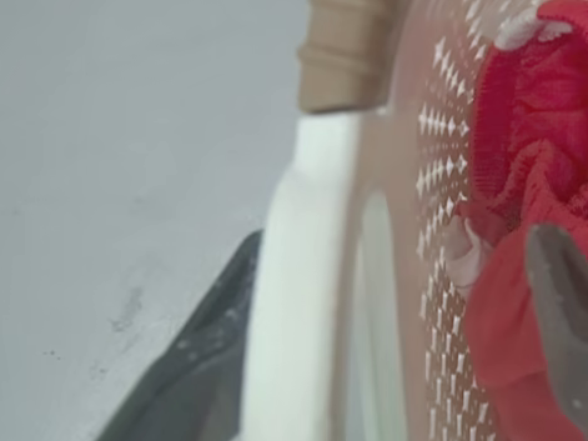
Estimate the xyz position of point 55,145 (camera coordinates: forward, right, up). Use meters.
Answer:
(0.289, -0.100, 0.033)

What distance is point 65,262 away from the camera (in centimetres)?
28.5

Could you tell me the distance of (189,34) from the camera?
10.36 inches

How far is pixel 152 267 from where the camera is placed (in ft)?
0.887

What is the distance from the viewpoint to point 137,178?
0.277 meters

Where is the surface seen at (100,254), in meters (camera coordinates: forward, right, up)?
(0.282, -0.080, -0.014)

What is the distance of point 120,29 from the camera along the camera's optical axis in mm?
273

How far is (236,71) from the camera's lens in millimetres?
259

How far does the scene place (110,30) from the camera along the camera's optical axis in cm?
27.4

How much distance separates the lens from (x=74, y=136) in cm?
28.5

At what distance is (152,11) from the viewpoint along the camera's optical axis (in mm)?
267

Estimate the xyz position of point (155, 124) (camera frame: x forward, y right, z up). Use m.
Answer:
(0.273, -0.056, 0.041)
